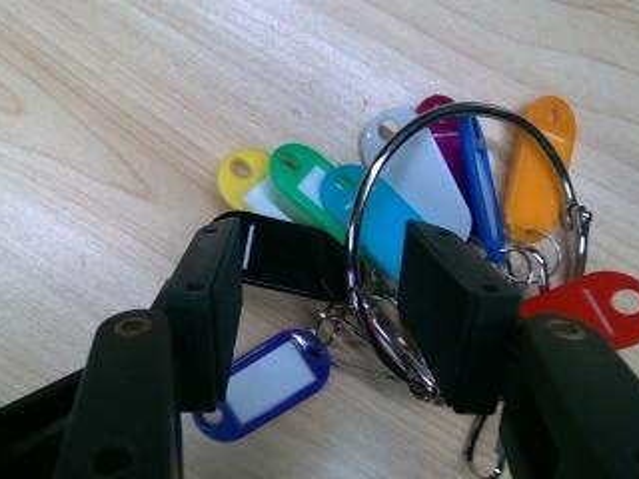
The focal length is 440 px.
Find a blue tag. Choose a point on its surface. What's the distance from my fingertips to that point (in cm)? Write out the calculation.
Where the fingertips would meet: pixel (321, 264), depth ~ 11.2 cm
Blue tag: pixel (280, 374), depth ~ 13.4 cm
Forward = object depth - fingertip depth = 13.4 - 11.2 = 2.2 cm
Right of the fingertips ~ -1.1 cm
Down from the fingertips ~ 3.5 cm
Straight-line distance = sqrt(forward**2 + right**2 + down**2) = sqrt(2.2**2 + (-1.1)**2 + 3.5**2) = 4.3 cm
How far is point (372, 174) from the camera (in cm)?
11.6
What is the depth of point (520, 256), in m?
0.139
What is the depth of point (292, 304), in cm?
14.1
